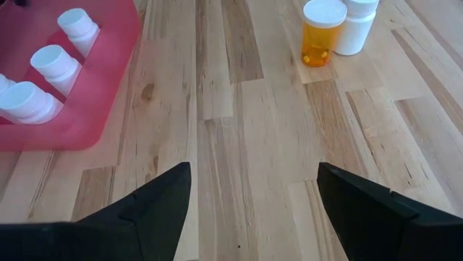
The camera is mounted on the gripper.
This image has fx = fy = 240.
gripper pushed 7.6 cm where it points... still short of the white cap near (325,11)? yes
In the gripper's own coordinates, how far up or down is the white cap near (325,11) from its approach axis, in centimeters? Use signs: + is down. -8.7
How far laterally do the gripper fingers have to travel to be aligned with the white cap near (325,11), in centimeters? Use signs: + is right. +8.7
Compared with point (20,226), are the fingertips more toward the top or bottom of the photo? top
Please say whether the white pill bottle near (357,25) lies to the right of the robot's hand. yes
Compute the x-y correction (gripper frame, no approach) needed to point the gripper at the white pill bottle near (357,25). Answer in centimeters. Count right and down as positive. +12.8, -7.6
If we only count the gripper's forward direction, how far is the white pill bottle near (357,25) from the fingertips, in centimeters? 19.2
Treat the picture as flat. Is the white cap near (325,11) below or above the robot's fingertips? above
